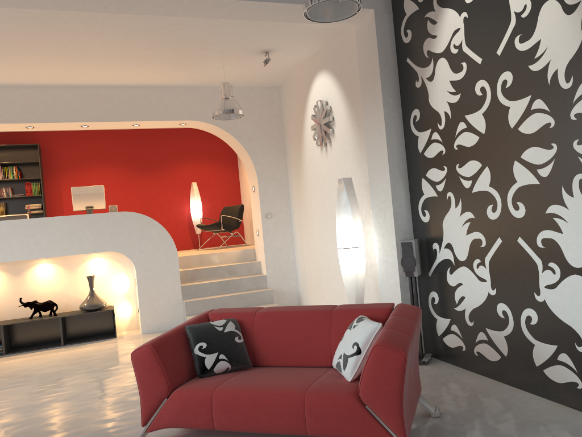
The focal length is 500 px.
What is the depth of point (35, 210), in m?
9.225
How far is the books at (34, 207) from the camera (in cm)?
924.3
